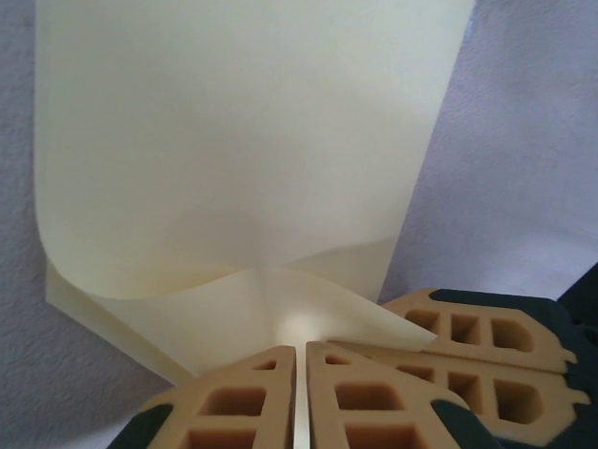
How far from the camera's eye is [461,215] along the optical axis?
0.488 feet

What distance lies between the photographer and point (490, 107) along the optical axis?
13.4cm

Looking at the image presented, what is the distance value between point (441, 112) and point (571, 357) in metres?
0.08

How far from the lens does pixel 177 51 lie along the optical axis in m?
0.07

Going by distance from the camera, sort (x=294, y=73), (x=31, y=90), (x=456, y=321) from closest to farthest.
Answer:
(x=31, y=90), (x=294, y=73), (x=456, y=321)

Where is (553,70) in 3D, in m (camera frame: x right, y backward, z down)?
(0.106, -0.154, -0.064)

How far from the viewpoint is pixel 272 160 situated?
85 millimetres

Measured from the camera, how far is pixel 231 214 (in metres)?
0.08

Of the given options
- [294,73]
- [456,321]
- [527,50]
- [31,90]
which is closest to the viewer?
[31,90]

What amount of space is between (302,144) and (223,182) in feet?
0.07

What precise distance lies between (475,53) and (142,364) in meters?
0.13

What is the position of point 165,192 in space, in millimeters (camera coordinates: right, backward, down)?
(-26, -72, -6)

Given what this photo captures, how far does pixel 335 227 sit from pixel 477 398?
0.06 m

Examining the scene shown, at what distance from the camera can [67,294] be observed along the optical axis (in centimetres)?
6.7

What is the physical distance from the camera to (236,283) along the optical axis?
0.09 metres

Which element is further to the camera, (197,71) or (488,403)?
(488,403)

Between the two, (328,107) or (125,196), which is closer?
(125,196)

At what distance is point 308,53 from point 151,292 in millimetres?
61

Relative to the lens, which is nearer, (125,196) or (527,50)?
(125,196)

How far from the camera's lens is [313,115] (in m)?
0.09

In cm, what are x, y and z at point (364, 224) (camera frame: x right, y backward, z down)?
(2.0, -11.3, 0.0)

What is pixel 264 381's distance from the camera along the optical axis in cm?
7.1

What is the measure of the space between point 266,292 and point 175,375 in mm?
29
